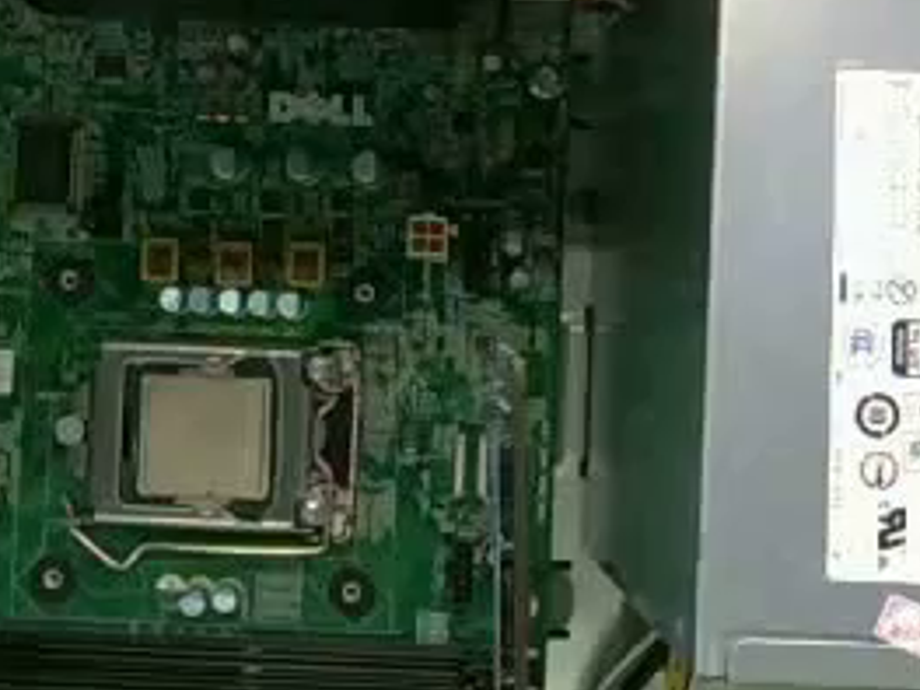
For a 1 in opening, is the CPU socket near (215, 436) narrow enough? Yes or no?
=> no
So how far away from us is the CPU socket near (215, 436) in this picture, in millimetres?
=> 343 mm
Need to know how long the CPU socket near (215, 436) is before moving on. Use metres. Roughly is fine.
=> 0.06 m
